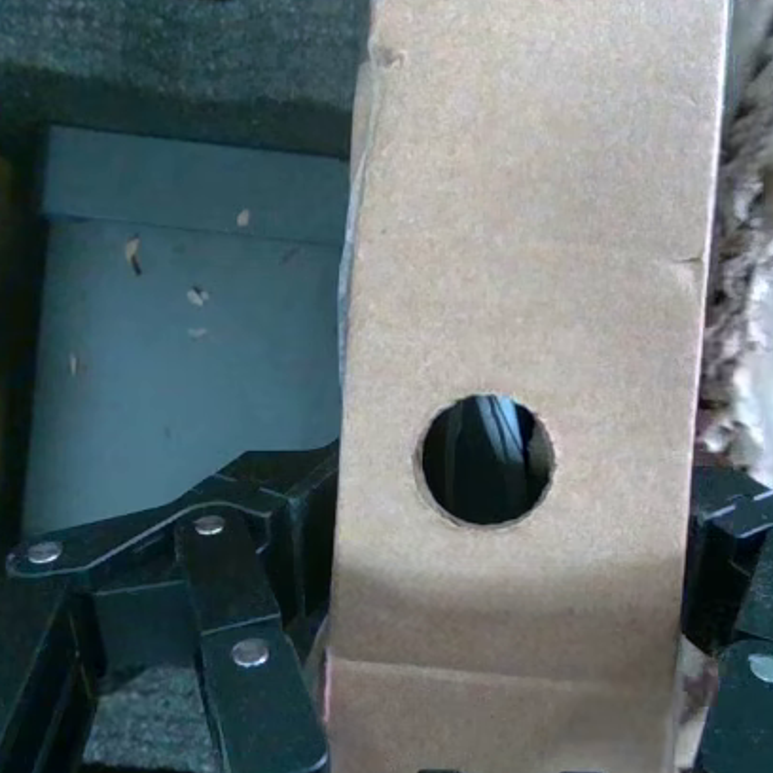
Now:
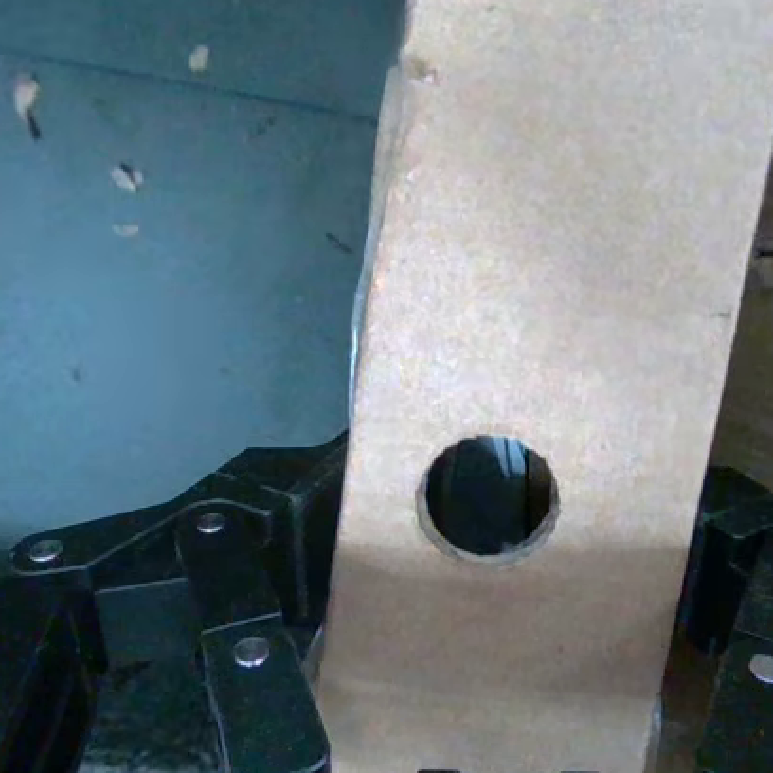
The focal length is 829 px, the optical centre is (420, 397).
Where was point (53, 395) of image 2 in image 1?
[150, 448]
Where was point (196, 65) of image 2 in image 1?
[241, 222]
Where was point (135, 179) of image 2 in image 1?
[203, 297]
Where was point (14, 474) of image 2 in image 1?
[123, 506]
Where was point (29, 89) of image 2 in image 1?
[133, 244]
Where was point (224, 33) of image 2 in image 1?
[259, 200]
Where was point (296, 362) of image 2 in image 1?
[317, 417]
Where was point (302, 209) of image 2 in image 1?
[316, 310]
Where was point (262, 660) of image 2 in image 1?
on the gripper
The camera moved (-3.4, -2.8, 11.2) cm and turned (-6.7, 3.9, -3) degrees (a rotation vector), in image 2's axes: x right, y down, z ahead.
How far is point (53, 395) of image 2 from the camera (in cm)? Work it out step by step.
Same point in image 1: (150, 448)
Lens distortion: small
Without the rotation = (150, 448) rotated by (6.7, -3.9, 3) degrees = (86, 335)
Shift in y = 335 - 395 = -60 px
Pixels from centre = 335 - 397 = -62 px
Depth = (focal length * move down - pixels from centre * move ahead) / shift = (829 * (-2.8) - (-62) * 11.2) / (-60) = (-2321.2 - (-694.4)) / (-60) = -1626.8 / (-60) = 27.1 cm
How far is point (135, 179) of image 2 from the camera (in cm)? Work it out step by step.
Same point in image 1: (203, 297)
Lens distortion: small
Without the rotation = (203, 297) rotated by (6.7, -3.9, 3) degrees = (144, 180)
Shift in x = 144 - 135 = 9 px, too small to triangulate
Estimated depth ≈ 26.4 cm
